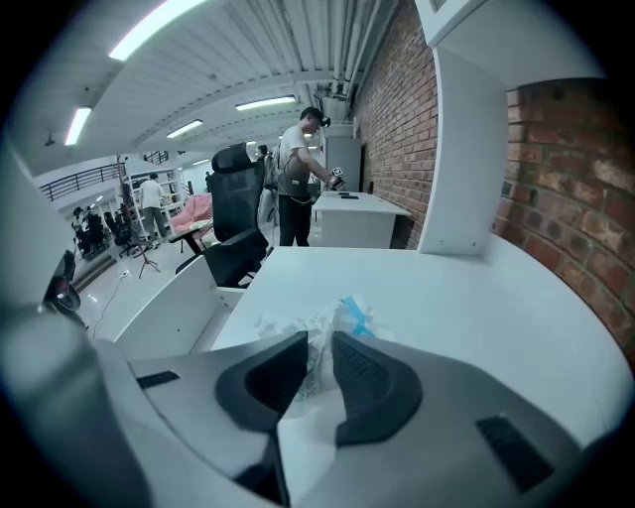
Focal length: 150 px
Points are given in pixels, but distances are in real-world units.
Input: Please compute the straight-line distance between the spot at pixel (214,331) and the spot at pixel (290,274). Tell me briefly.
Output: About 33.8 cm, straight-line.
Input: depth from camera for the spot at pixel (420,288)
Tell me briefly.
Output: 23.0 cm, roughly.
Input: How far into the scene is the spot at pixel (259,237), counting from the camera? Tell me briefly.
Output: Close to 87.8 cm.
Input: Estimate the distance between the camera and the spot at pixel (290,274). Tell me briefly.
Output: It's roughly 26.8 cm from the lens.
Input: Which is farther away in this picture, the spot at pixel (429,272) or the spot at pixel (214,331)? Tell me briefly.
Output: The spot at pixel (214,331) is the farther one.
